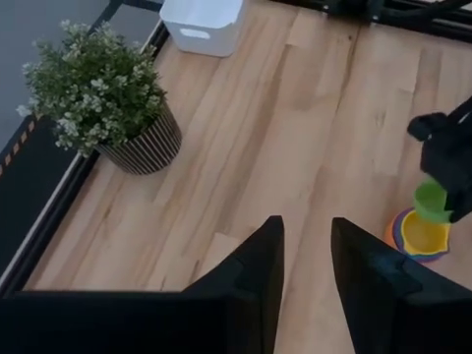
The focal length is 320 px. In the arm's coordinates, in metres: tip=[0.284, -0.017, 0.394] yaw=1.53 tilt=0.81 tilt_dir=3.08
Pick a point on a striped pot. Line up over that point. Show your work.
Striped pot: pixel (147, 152)
Going straight down, the gripper lands at: (285, 315)
Gap right in the picture ≈ -0.216 m
Gap up in the picture ≈ 0.228 m
Picture right, in the arm's axes = (cos(yaw), sin(yaw)) = (cos(1.53), sin(1.53)) = (0.041, 0.999)
Picture up, in the arm's axes = (-sin(yaw), cos(yaw)) = (-0.999, 0.041)
Move = gap right * picture right + gap up * picture up = -0.216 * (0.041, 0.999) + 0.228 * (-0.999, 0.041) = (-0.237, -0.206) m
New position = tip + move = (0.284, -0.017) + (-0.237, -0.206) = (0.047, -0.223) m
Length of the move = sqrt((-0.237)^2 + (-0.206)^2) = 0.314 m
Lined up already (within 0.02 m)? 0.314 >= 0.02, so no
